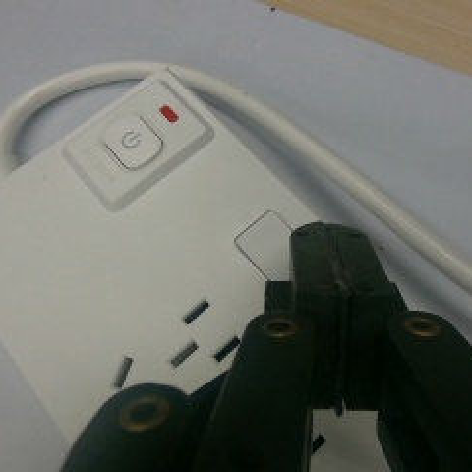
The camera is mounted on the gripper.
Let's figure out how wide the switch located at (132, 142) is. I need it in cm. Format: JSON
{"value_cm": 1.3}
